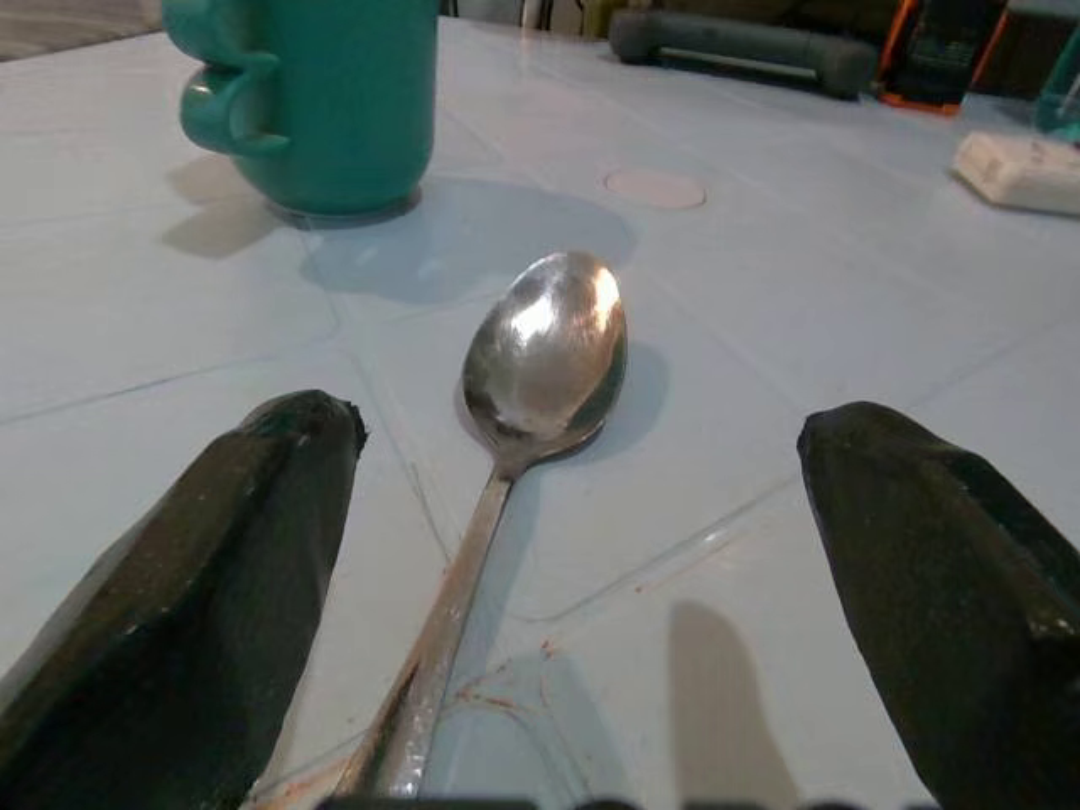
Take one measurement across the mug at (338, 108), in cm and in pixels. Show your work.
Real size ~ 8.3 cm
Edge pixels: (181, 108), (432, 108)
Size in the image = 432 - 181 = 251 px
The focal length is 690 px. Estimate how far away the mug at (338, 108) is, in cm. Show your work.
Depth = focal length * real size / size in the image = 690 * 8.3 / 251 = 22.8 cm
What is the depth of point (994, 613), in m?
0.062
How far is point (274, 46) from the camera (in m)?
0.199
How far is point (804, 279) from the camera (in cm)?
25.9
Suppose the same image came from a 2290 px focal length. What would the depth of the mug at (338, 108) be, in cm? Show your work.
Depth = focal length * real size / size in the image = 2290 * 8.3 / 251 = 75.7 cm
